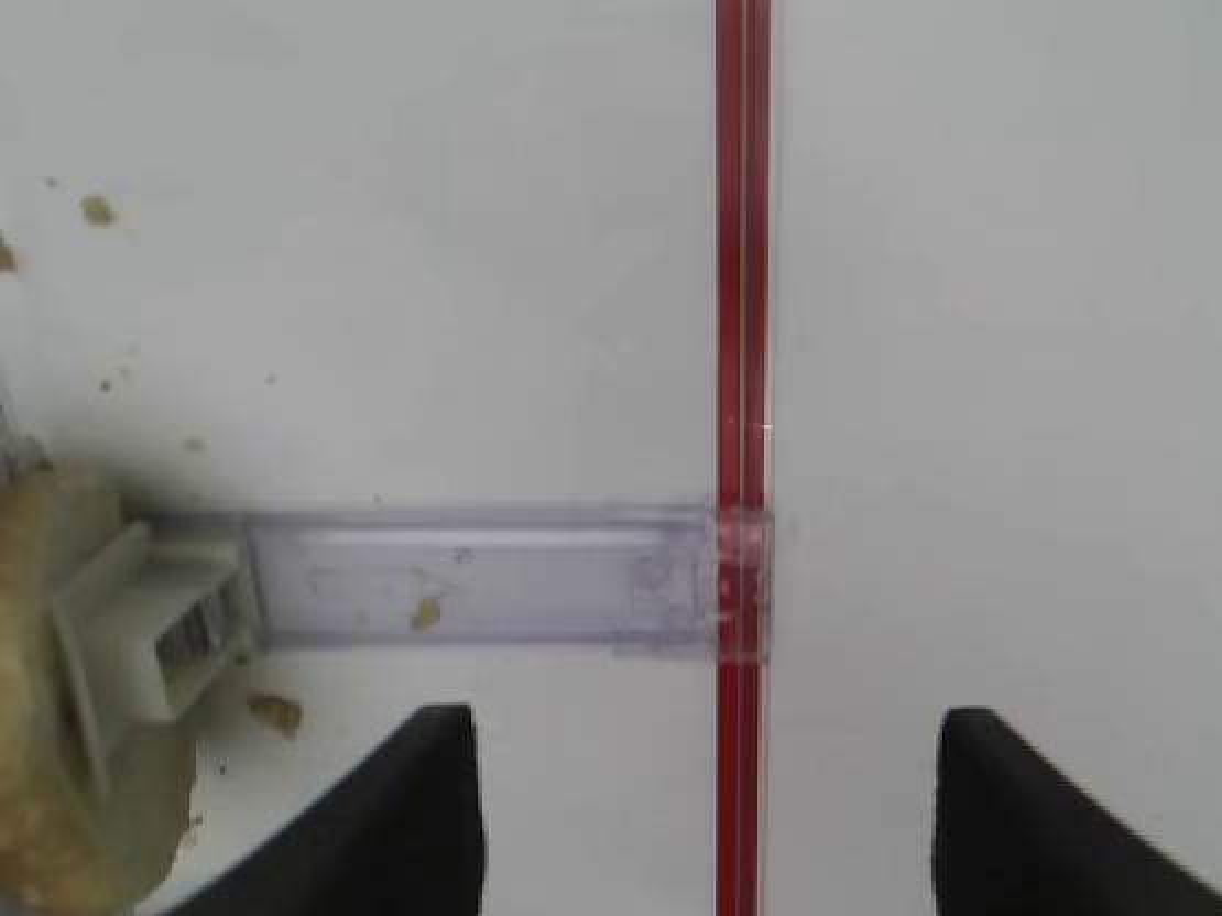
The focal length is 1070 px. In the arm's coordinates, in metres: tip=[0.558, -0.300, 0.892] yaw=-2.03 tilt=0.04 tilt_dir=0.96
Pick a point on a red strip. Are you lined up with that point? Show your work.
Red strip: at (745, 331)
Going straight down, the gripper lands at: (730, 441)
Offset right in the image ~ 0.002 m
Offset up in the image ~ 0.025 m
Image right, in the arm's axes = (cos(yaw), sin(yaw)) = (cos(-2.03), sin(-2.03)) = (-0.443, -0.896)
Image up, in the arm's axes = (-sin(yaw), cos(yaw)) = (0.896, -0.443)
Move = offset right * image right + offset up * image up = 0.002 * (-0.443, -0.896) + 0.025 * (0.896, -0.443) = (0.022, -0.013) m
Goal = tip + move = (0.558, -0.300) + (0.022, -0.013) = (0.580, -0.313) m
Length of the move = sqrt(0.022**2 + (-0.013)**2) = 0.026 m
Lined up (within 0.02 m)? 0.026 >= 0.02, so no
